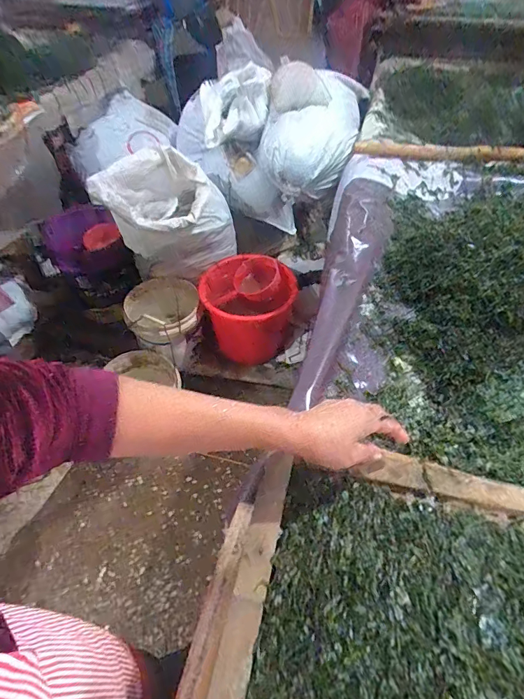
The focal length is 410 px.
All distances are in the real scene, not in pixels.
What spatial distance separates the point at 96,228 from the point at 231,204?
523 mm

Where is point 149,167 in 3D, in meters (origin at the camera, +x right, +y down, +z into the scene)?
(-0.371, -0.603, 1.364)

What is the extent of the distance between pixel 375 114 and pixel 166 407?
1601 mm

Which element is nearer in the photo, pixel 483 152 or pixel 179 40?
pixel 483 152

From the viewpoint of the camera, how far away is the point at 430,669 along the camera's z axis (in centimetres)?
37.5

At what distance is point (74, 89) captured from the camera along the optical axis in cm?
145.1

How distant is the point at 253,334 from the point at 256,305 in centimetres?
12.4

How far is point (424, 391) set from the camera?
0.74m

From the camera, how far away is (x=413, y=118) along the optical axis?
160.4 centimetres

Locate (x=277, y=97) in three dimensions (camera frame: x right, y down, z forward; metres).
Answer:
(0.054, -0.908, 1.484)

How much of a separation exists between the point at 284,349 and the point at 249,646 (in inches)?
49.82

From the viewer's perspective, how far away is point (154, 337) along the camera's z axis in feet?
4.67

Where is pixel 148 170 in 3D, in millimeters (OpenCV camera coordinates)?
(-379, -598, 1374)

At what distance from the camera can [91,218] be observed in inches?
61.70

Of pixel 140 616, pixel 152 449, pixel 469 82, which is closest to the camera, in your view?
pixel 152 449

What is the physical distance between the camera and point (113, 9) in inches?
54.08

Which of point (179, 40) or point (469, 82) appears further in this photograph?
point (179, 40)

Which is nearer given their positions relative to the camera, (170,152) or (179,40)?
(170,152)

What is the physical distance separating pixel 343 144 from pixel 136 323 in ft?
3.12

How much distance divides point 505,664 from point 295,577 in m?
0.20

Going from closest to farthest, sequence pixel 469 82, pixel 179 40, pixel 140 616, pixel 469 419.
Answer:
pixel 469 419, pixel 140 616, pixel 469 82, pixel 179 40

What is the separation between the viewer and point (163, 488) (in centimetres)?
145.7

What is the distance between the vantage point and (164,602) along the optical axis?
1233 mm
